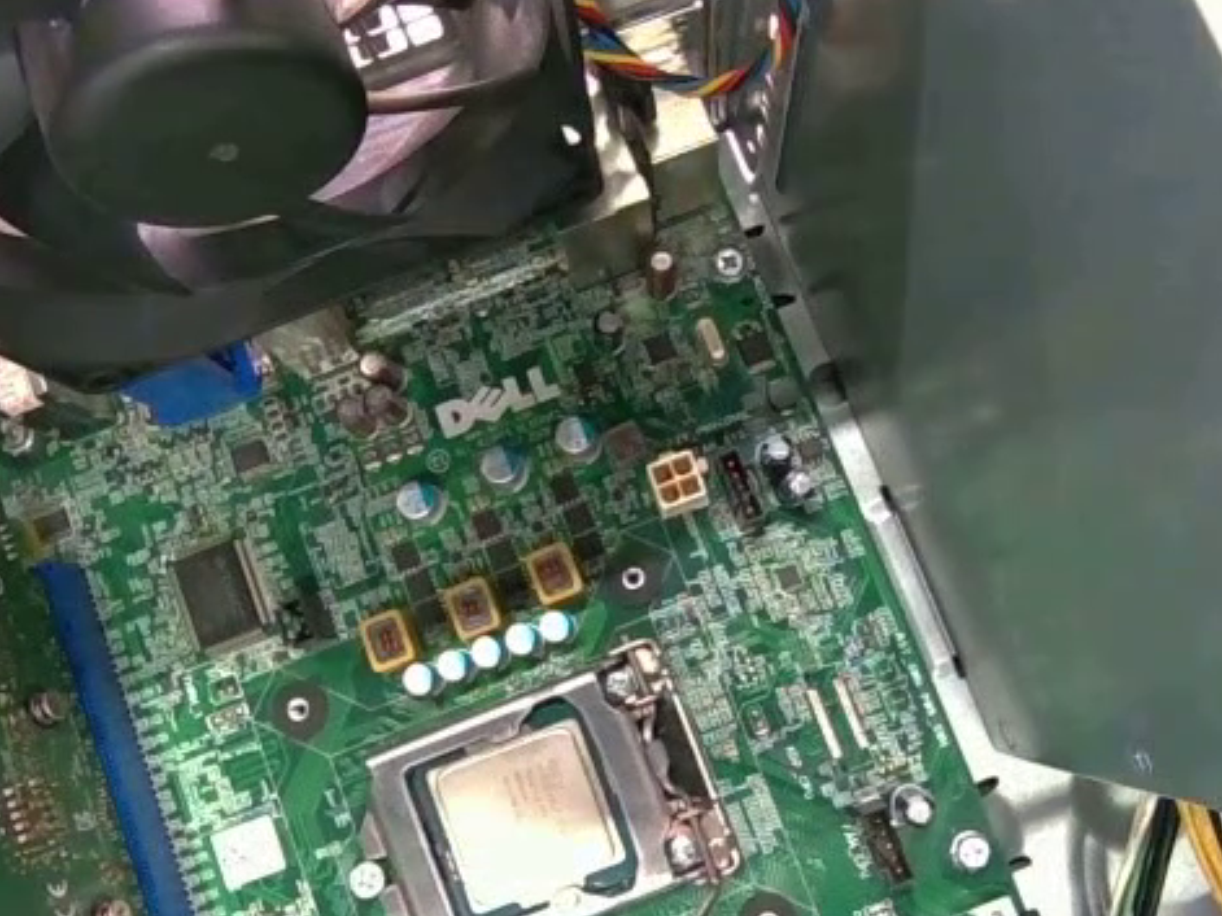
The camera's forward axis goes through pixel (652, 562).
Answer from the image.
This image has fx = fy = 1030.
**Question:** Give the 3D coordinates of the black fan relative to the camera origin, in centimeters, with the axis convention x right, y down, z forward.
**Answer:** [-6.1, -4.8, 11.8]

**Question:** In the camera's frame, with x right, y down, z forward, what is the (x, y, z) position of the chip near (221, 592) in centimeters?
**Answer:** [-9.1, 0.7, 21.6]

